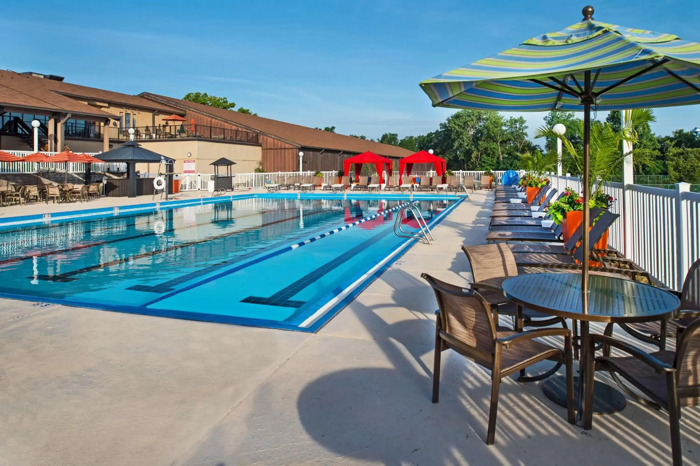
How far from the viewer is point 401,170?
2750cm

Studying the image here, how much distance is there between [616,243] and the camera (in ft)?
26.3

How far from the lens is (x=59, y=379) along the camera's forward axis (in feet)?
10.8

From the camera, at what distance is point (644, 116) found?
7.11 metres

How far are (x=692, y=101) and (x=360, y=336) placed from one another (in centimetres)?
344

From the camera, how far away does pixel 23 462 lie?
236 centimetres

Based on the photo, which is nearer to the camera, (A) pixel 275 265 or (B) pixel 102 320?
(B) pixel 102 320

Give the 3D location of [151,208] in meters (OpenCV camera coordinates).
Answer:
(-7.22, -0.90, 18.36)

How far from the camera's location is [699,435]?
2543 millimetres

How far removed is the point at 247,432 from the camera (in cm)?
262

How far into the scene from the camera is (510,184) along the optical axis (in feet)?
90.6

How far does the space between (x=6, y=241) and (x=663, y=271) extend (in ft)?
39.4

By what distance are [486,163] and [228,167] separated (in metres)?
22.8

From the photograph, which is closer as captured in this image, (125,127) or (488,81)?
(488,81)

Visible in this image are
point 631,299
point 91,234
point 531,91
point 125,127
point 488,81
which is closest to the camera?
point 631,299

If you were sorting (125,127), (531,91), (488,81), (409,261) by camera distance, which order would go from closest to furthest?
(488,81)
(531,91)
(409,261)
(125,127)

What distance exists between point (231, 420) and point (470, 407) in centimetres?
134

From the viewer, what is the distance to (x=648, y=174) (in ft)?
128

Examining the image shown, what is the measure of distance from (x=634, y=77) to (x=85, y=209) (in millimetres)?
16485

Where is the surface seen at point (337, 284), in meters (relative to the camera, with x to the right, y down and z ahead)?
(-0.18, 0.76, 7.35)

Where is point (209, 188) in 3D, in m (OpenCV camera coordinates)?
(-7.67, -2.43, 27.52)

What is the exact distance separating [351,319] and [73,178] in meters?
20.8

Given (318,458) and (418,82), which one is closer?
(318,458)
